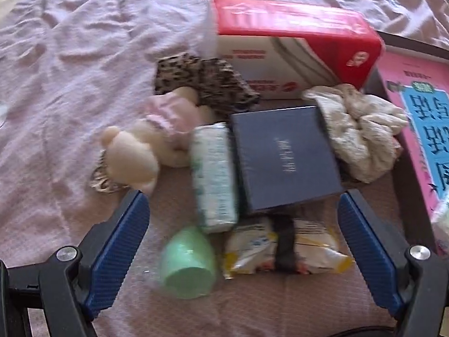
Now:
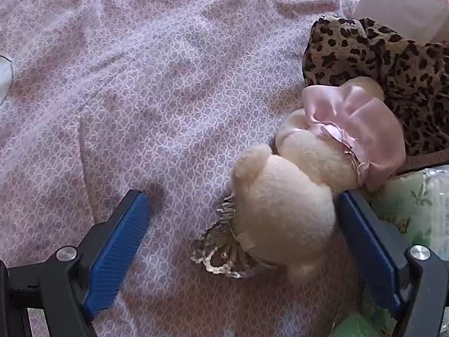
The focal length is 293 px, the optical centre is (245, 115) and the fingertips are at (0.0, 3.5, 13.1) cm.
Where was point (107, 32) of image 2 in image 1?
[54, 84]
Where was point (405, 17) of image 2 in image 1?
[210, 45]
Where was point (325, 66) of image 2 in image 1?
[166, 85]
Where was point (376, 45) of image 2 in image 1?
[186, 67]
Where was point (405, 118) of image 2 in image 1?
[216, 106]
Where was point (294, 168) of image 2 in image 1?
[129, 135]
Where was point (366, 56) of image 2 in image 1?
[183, 75]
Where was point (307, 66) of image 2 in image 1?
[156, 87]
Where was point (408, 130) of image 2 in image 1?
[221, 113]
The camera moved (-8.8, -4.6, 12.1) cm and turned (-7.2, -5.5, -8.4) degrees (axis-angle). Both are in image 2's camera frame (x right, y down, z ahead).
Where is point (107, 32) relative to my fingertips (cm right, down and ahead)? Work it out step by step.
Match in image 1: (54, 84)
Lens distortion: too large to triangulate
Depth by eye ~ 14.8 cm
Right of the camera ~ -7.9 cm
Down from the camera ~ -4.7 cm
Offset = (right, down, depth) - fingertips = (-7.9, -4.7, 14.8) - (0.0, 3.5, 13.1) = (-7.9, -8.2, 1.7) cm
If I closed now, would that point be between the fingertips? no
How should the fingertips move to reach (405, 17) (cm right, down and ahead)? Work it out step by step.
Match in image 1: (210, 45)
Lens distortion: too large to triangulate
Depth by eye ~ 14.2 cm
Right of the camera ~ 9.1 cm
Down from the camera ~ -5.6 cm
Offset = (right, down, depth) - fingertips = (9.1, -5.6, 14.2) - (0.0, 3.5, 13.1) = (9.1, -9.1, 1.1) cm
If I closed now, would that point be between the fingertips? no
